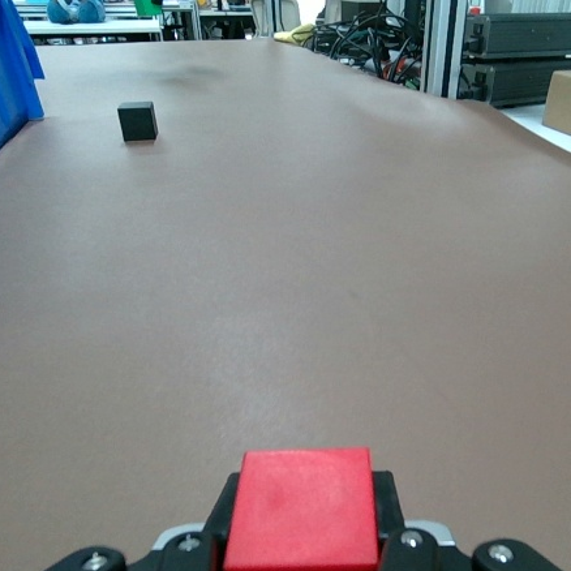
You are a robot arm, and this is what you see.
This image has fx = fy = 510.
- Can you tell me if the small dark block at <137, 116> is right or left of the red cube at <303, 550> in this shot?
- left
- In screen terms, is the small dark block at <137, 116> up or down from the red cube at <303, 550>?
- up
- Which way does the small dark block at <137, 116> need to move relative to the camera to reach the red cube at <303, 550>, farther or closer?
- closer
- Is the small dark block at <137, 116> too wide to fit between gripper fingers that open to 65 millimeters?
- nope
